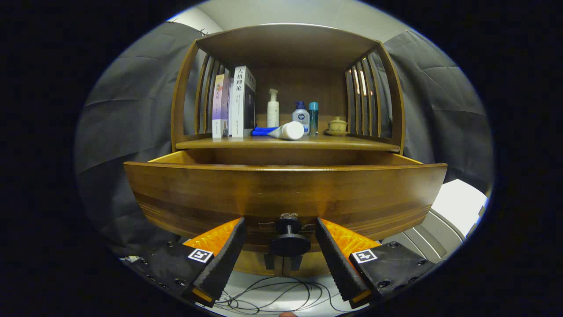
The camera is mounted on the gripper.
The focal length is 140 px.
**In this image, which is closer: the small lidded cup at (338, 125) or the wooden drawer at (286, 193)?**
wooden drawer

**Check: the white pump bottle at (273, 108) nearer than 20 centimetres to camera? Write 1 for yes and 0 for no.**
0

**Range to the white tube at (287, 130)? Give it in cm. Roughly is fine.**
26

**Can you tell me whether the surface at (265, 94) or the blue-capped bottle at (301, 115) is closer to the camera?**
blue-capped bottle at (301, 115)

